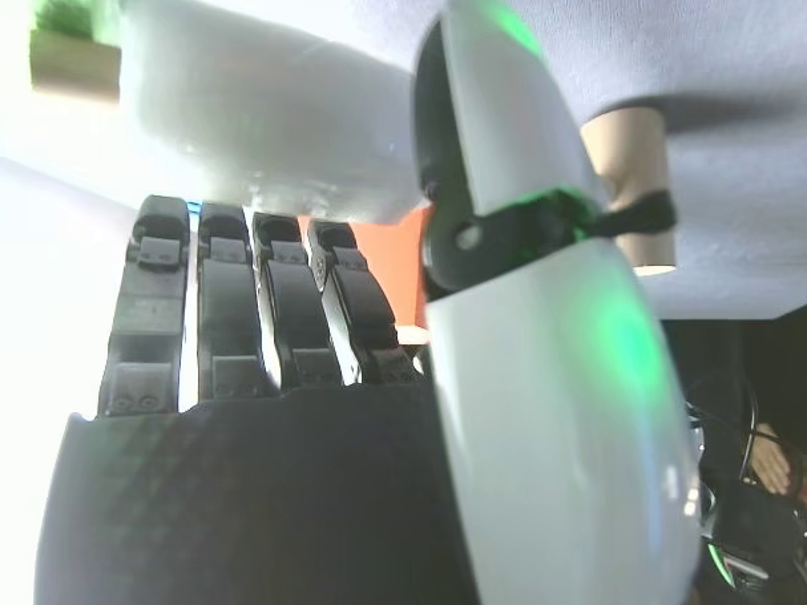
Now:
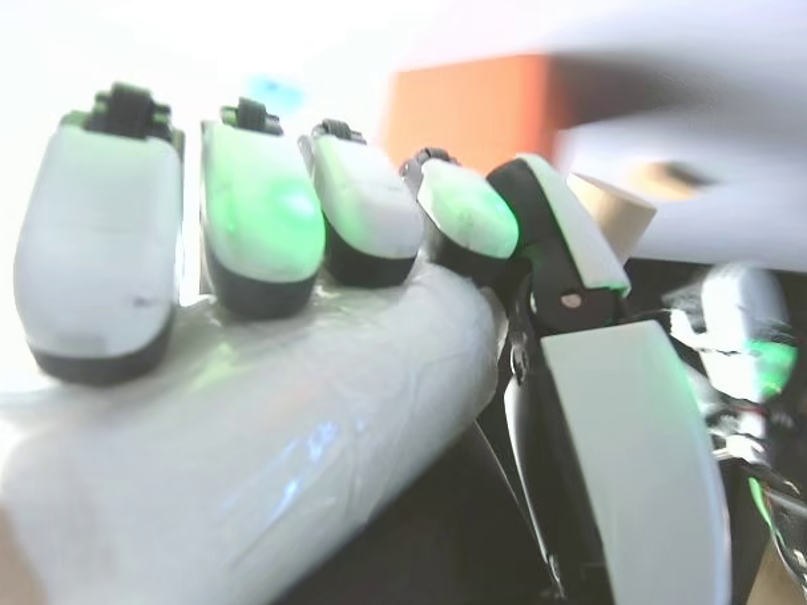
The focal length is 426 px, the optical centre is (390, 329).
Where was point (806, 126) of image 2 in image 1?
[679, 203]
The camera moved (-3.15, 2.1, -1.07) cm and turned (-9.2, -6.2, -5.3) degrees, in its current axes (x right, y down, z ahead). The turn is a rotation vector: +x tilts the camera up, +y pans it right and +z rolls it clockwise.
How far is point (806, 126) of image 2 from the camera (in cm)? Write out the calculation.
In image 1: (679, 203)
Lens distortion: too large to triangulate
Depth by eye ≈ 24.2 cm
